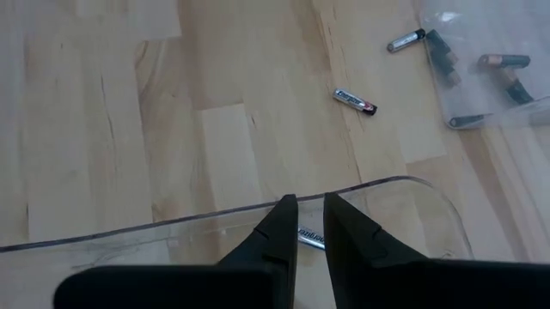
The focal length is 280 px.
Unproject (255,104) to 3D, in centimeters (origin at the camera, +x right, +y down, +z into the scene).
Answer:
(-2.1, -4.8, 26.2)

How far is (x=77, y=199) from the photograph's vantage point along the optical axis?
226mm

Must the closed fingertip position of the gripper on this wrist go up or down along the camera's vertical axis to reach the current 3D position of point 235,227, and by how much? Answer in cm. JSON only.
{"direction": "down", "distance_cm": 4.2}

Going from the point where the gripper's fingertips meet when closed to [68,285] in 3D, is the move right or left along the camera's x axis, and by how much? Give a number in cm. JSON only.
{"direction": "left", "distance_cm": 3.8}

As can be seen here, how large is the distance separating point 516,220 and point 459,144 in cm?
8.7

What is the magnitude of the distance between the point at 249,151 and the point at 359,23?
0.599ft

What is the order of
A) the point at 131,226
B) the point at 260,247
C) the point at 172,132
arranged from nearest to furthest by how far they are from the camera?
the point at 260,247 < the point at 131,226 < the point at 172,132

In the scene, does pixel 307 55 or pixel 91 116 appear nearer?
pixel 91 116

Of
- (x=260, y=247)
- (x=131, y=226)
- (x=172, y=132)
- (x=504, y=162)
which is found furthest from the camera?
(x=504, y=162)

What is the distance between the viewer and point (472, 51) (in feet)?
1.00

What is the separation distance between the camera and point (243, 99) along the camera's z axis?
0.26 m

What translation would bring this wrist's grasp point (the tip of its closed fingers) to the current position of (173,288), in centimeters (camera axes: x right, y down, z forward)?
(-2.4, -0.1, -7.3)

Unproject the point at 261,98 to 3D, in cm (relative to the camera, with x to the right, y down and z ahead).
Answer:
(-1.6, -5.4, 26.4)

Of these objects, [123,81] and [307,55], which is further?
[307,55]

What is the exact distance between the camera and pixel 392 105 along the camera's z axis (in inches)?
10.95

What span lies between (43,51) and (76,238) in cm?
17.1

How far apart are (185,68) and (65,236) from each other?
0.17 metres

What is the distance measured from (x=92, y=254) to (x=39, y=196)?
0.212 feet

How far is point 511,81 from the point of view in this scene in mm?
291

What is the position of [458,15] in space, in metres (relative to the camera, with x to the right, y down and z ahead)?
(0.204, -0.160, 0.314)

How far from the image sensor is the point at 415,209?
25.6cm

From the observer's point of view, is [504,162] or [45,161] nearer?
[45,161]

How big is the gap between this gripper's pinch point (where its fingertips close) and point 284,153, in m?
0.15

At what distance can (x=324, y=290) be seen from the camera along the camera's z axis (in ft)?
0.76

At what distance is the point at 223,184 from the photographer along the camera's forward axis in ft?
0.79

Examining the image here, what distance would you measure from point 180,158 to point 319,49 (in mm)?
172

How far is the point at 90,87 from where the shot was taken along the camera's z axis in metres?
0.25
